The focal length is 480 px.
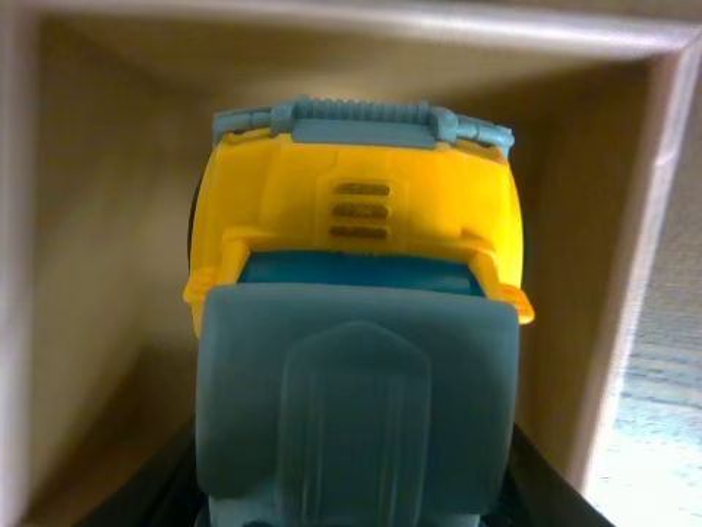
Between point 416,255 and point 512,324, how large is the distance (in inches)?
0.70

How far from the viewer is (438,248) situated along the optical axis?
0.07 m

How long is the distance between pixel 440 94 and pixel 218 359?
0.15 meters

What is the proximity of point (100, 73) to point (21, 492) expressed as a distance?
0.517ft

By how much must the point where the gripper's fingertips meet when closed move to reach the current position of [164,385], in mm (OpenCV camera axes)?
(-90, 28, 144)

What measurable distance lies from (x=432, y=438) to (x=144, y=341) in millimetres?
212

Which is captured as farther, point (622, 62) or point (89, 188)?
point (89, 188)

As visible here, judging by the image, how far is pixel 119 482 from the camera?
0.20 metres

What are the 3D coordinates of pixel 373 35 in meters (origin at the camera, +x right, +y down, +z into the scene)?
(0.006, -0.062, 0.129)

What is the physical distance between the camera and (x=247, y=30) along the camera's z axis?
0.13 m

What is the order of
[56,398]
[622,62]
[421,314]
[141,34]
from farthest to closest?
[56,398]
[141,34]
[622,62]
[421,314]

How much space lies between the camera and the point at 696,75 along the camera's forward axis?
0.684 ft

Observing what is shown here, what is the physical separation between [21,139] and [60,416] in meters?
0.11

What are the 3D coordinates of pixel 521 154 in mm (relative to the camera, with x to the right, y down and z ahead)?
(72, -47, 207)

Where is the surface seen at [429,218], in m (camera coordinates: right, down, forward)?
(0.012, -0.007, 0.074)

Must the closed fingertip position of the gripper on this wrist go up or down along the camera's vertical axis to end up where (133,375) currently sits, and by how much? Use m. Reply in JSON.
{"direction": "down", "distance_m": 0.022}

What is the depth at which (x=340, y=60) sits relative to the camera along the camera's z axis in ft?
0.50

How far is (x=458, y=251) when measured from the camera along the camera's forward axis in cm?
7.4

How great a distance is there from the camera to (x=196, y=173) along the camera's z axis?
0.23 metres

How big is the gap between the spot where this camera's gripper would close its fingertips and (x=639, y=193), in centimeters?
10.5

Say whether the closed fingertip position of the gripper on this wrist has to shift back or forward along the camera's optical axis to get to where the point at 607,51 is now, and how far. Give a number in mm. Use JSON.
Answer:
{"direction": "forward", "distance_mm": 24}

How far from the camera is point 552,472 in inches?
2.74

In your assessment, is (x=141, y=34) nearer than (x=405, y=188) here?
No

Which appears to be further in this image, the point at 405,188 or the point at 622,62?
the point at 622,62

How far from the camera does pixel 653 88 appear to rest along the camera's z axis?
0.12 meters

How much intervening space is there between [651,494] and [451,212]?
23.8 cm

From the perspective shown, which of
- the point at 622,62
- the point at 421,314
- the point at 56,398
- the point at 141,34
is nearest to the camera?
the point at 421,314
